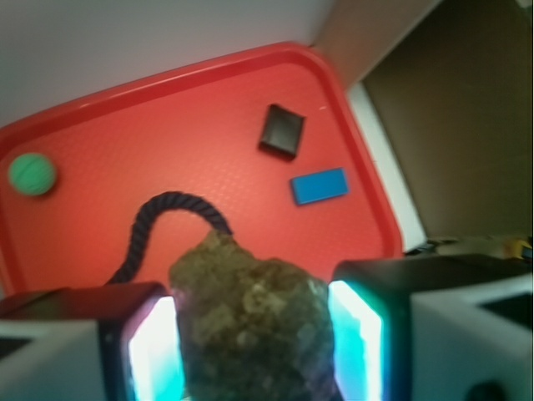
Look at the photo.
<question>the blue rectangular block broader than 20 millimetres
A. No
B. Yes</question>
<answer>B</answer>
<question>Looking at the black square box, how wide is it?
A. 41 millimetres
B. 88 millimetres</question>
<answer>A</answer>
<question>depth of the blue rectangular block
A. 294 millimetres
B. 552 millimetres
C. 157 millimetres</question>
<answer>A</answer>
<question>How far do you reckon the green ball seen at [32, 175] is from the black square box seen at [281, 133]?
A. 245 millimetres
B. 434 millimetres</question>
<answer>A</answer>
